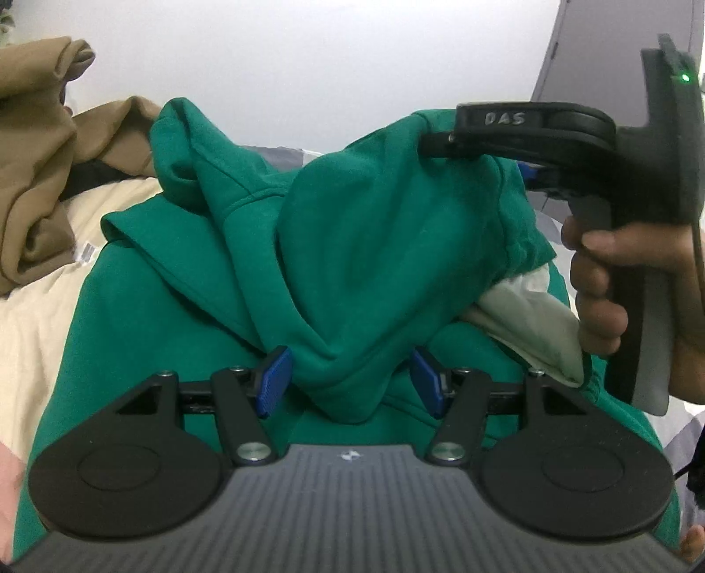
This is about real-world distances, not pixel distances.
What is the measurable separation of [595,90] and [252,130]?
5.378ft

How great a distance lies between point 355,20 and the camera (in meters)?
1.129

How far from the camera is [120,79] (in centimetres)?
104.8

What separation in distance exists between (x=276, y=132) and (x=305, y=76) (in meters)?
0.304

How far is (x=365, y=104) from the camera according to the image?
1401 mm

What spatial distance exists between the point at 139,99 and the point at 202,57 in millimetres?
1108

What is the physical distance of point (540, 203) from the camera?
1.394 meters

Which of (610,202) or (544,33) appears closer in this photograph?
(610,202)

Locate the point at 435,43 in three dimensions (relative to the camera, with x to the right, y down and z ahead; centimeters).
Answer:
(40.5, -111.1, 122.8)

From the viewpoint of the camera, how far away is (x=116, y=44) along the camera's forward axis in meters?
0.926

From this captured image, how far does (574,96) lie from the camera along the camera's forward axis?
3.706 feet

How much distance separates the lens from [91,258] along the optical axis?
0.869 feet

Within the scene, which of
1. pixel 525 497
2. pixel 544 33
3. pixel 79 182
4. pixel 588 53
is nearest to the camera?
pixel 525 497

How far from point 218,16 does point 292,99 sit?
56.1 centimetres

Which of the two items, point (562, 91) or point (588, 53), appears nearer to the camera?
point (588, 53)

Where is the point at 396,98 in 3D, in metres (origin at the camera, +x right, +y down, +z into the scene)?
(0.219, -0.858, 1.395)

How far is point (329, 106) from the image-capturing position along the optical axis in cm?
138.5
